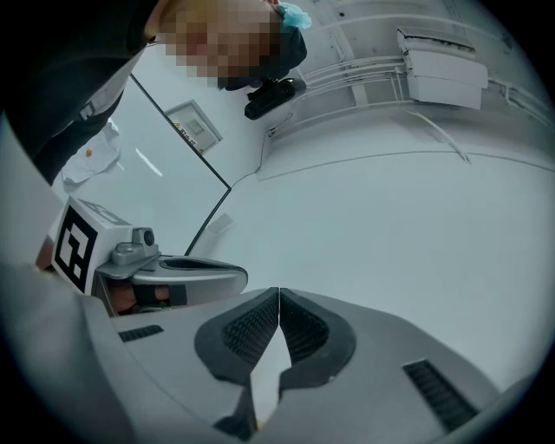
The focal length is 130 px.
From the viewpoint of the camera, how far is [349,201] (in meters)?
0.591

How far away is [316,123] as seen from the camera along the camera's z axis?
1.358 m

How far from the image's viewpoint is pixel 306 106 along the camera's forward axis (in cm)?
126.5

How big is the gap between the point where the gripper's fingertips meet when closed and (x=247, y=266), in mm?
577

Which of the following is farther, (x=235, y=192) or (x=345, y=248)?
(x=235, y=192)

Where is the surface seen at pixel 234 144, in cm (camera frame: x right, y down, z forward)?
(-44.4, -78.4, 115.3)

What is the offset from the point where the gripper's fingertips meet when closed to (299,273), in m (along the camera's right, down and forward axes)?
(0.088, 0.147, 0.389)

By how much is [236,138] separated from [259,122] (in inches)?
22.58

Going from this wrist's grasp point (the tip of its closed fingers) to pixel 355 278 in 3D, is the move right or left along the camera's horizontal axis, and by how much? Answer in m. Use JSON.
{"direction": "right", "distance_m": 0.265}

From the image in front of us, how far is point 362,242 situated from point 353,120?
1503 mm

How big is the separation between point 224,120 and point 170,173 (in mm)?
952

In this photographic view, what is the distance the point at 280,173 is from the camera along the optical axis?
1.075 meters

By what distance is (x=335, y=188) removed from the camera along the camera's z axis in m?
0.685

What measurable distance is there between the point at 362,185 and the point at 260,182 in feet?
2.739

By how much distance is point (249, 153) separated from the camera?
1302 mm

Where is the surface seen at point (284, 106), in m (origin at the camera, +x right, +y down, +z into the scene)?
(0.070, -1.433, 1.290)

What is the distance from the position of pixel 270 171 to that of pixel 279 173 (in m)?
0.175

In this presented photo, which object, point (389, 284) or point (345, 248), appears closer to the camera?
point (389, 284)

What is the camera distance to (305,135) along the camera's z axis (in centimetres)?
141.7

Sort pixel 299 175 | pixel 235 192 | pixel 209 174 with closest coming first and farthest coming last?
pixel 209 174, pixel 299 175, pixel 235 192

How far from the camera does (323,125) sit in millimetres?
1325

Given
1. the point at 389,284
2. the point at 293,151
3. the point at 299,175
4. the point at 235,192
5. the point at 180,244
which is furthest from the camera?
the point at 293,151

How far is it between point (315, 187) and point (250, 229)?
0.478 metres

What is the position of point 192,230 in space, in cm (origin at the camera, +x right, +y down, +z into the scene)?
(-44.1, 3.6, 59.2)

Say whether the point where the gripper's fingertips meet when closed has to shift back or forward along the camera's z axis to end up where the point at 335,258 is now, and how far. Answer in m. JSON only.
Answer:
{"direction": "forward", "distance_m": 0.359}

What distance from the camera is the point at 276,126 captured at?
4.921 feet
